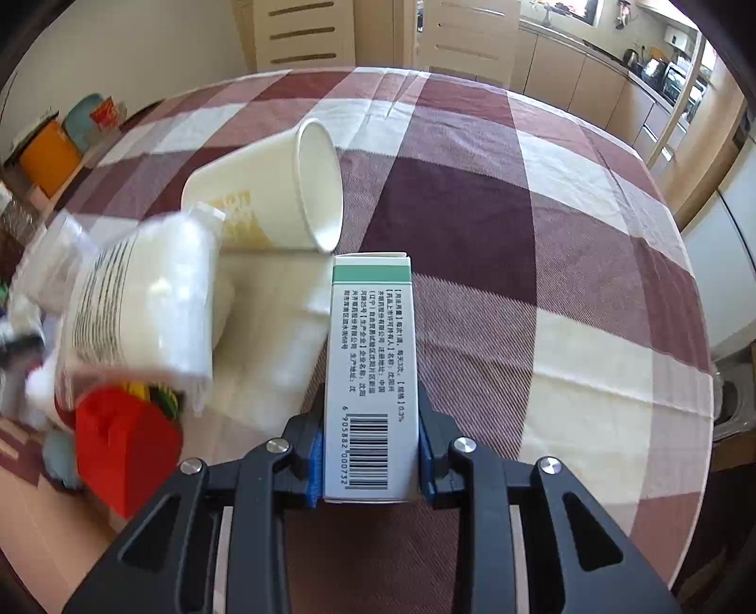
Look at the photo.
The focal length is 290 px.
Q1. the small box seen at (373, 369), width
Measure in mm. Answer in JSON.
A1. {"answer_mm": 30}

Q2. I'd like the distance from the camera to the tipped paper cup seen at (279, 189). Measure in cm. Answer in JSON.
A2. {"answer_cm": 11.6}

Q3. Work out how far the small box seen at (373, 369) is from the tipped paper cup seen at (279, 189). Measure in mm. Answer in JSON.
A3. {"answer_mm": 87}

